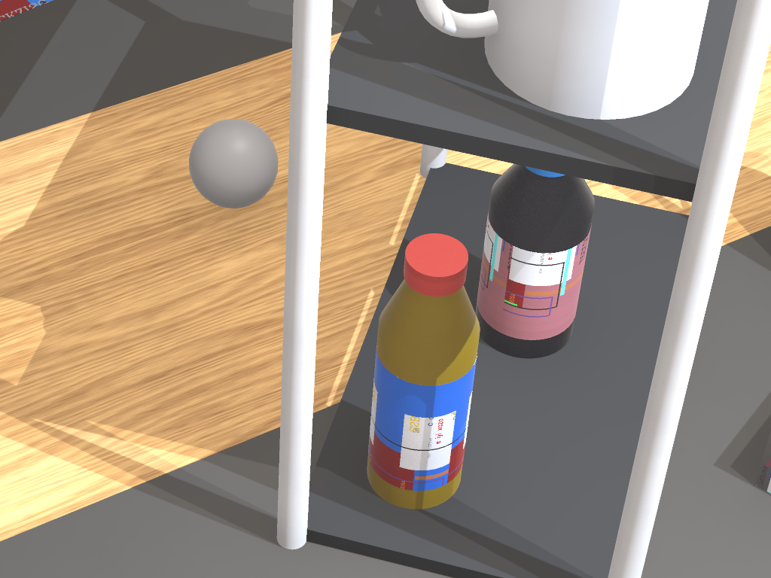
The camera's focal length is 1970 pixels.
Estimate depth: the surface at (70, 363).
I'd estimate 1097 millimeters.
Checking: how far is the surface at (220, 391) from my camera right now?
Somewhere near 1089 millimeters.
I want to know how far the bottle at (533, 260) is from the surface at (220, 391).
Around 188 millimeters.
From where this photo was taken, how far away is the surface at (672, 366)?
Close to 854 millimeters.
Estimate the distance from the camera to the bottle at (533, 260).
Maybe 1054 millimeters.
